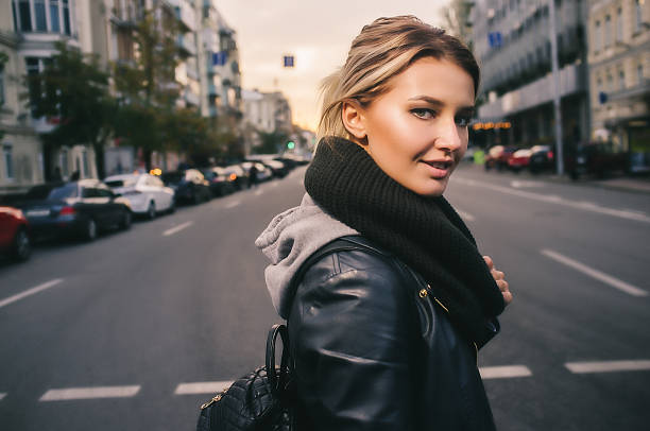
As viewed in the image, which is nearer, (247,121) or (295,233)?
(295,233)

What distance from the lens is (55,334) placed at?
626 centimetres

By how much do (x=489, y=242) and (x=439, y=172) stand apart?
10105 millimetres

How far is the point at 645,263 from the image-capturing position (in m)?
8.81

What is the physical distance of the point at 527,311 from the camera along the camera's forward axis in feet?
21.2

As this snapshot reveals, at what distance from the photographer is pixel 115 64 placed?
109 ft

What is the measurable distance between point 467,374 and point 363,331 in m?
0.31

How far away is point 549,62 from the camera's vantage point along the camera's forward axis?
4716cm

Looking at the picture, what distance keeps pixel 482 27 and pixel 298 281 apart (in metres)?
72.7

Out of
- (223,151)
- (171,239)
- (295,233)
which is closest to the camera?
(295,233)

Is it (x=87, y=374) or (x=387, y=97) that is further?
(x=87, y=374)

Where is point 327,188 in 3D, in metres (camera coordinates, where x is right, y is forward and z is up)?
(0.01, 1.44, 0.06)

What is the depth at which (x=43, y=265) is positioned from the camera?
11.3 metres

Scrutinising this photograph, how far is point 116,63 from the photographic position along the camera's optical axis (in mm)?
34188

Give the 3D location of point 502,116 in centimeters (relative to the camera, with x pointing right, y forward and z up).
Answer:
(1828, 6194, 1021)

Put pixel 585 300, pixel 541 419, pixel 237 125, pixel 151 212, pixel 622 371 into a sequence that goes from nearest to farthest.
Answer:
pixel 541 419 < pixel 622 371 < pixel 585 300 < pixel 151 212 < pixel 237 125

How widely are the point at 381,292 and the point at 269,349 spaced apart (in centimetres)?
38

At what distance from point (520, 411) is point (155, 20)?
112ft

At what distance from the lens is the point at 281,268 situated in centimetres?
149

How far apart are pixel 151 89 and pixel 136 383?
3129cm

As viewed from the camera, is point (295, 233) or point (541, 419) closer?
point (295, 233)

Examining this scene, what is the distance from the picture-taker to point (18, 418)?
4.09 metres

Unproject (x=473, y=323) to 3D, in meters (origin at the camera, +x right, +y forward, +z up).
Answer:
(0.35, 1.42, -0.25)
